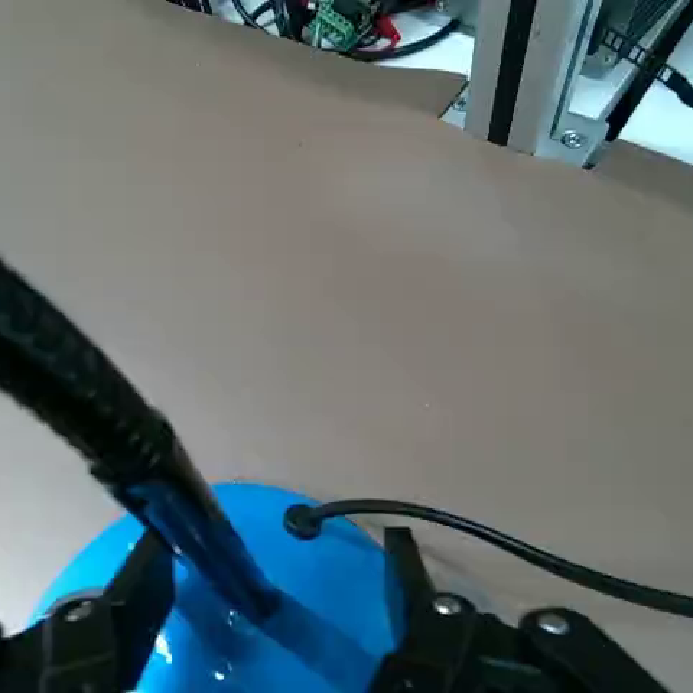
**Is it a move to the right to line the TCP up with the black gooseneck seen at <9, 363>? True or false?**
false

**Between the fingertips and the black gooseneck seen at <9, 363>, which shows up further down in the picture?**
the fingertips

